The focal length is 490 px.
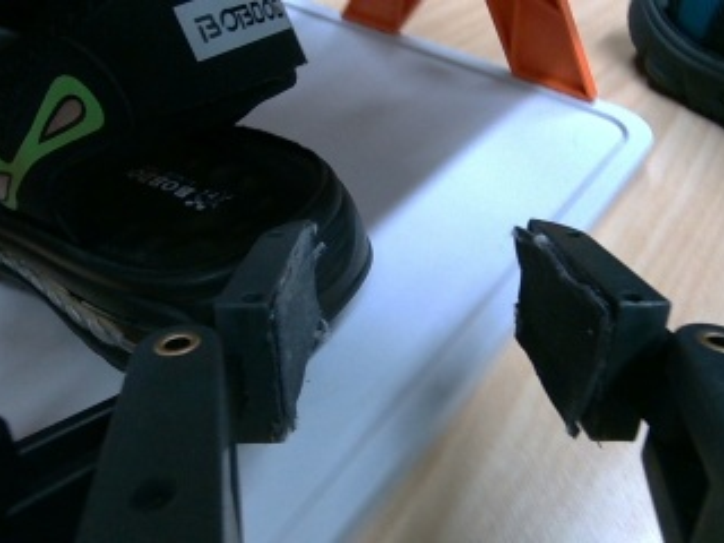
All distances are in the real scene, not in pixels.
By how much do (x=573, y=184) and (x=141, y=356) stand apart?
15.7 cm

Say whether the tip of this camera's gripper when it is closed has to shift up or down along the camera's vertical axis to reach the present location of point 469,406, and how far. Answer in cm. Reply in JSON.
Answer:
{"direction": "down", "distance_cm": 4.1}

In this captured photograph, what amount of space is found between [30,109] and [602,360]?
5.03 inches

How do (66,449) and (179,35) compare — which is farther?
(179,35)

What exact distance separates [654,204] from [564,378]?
13.1 centimetres

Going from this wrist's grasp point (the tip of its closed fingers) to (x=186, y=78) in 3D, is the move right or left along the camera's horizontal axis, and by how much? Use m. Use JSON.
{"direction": "left", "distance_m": 0.048}

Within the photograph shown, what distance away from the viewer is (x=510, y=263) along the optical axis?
152 mm

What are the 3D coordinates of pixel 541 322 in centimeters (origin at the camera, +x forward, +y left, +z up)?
(9.5, -3.5, -1.0)

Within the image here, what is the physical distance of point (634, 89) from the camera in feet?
0.790

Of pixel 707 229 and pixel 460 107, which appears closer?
pixel 707 229

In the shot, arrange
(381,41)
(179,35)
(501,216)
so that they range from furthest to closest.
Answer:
(381,41) > (501,216) > (179,35)

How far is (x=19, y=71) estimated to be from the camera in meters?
0.110

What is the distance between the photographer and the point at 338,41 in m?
0.258

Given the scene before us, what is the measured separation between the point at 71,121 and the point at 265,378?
7.9cm

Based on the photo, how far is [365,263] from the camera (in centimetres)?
14.4

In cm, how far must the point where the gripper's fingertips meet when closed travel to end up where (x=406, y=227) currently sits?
5.7

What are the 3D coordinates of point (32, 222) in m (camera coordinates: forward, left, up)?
(0.127, 0.083, 0.012)

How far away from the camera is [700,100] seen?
0.218m

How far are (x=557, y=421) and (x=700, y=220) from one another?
10.7cm

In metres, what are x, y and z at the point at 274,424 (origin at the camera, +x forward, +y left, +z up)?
(0.079, 0.014, -0.024)

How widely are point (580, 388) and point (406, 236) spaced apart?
0.290 ft

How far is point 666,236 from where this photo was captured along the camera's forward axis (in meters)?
0.171

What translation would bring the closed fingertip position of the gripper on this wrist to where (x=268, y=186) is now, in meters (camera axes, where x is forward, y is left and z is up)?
(0.018, 0.033, 0.017)

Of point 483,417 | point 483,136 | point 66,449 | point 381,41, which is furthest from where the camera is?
point 381,41

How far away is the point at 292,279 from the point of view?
3.39 inches

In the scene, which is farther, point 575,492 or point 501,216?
point 501,216

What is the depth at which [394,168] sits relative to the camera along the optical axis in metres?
0.184
